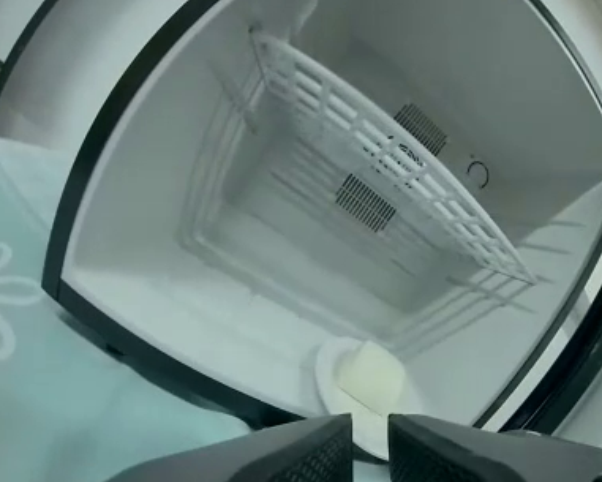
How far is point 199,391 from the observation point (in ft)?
0.511

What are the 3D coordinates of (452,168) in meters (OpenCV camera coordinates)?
(0.229, -0.126, 0.328)

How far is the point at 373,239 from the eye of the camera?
34.1 cm

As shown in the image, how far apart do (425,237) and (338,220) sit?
0.454 feet

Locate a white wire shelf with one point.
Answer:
[391, 180]

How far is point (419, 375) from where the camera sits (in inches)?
9.96

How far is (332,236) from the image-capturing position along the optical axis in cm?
34.1

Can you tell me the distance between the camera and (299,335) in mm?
257

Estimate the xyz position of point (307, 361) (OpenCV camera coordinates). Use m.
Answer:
(0.002, 0.116, 0.217)

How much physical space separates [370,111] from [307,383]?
0.223m

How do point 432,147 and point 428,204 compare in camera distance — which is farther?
point 432,147

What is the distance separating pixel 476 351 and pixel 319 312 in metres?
0.222

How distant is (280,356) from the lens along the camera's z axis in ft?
0.673

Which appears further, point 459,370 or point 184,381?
point 459,370

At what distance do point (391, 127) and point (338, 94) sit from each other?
4.9 cm

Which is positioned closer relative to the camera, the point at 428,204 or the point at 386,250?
the point at 428,204

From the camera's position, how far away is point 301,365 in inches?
8.06

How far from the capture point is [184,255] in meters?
0.281
